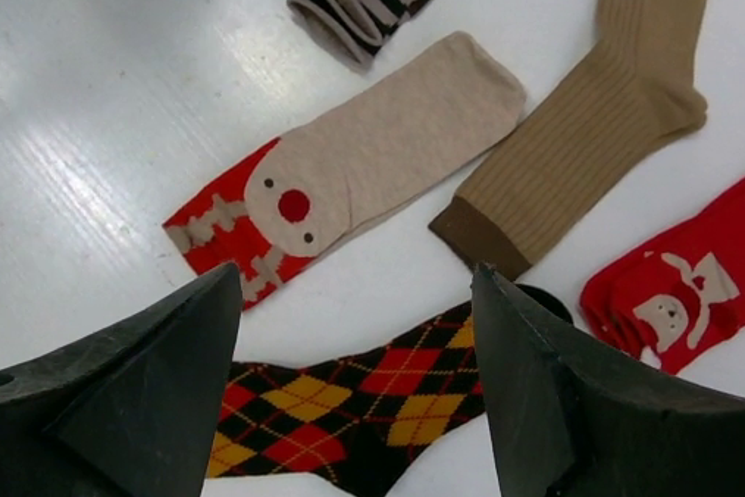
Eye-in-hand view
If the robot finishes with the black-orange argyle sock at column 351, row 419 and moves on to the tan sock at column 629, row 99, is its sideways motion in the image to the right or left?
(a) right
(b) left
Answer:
a
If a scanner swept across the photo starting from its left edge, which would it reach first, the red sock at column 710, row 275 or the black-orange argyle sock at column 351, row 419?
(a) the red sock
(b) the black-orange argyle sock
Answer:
b
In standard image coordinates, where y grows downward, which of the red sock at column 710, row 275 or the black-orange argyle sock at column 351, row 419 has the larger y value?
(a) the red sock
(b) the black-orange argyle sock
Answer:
b
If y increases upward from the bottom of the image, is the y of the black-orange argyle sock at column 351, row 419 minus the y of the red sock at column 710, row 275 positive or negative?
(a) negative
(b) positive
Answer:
a
